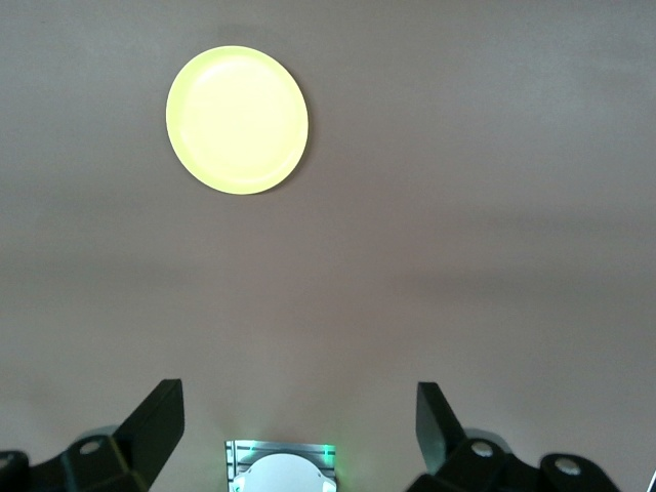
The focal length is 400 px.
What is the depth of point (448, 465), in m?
0.101
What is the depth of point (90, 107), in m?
0.528
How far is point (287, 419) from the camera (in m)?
0.685
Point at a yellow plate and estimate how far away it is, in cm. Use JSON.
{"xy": [236, 105], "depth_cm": 52.0}
